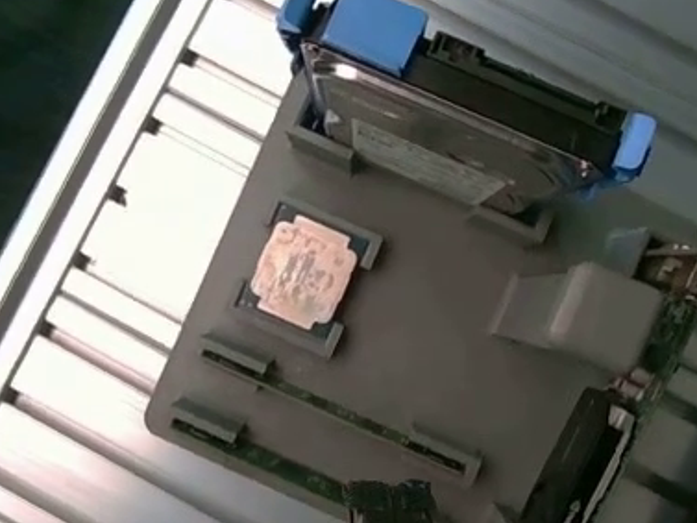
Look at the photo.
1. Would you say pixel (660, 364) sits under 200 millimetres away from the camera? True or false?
false
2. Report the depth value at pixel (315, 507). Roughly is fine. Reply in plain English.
Relative to the camera, pixel (315, 507) sits at a depth of 363 millimetres.
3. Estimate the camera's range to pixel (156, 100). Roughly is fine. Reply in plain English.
The z-distance from the camera to pixel (156, 100) is 381 millimetres.
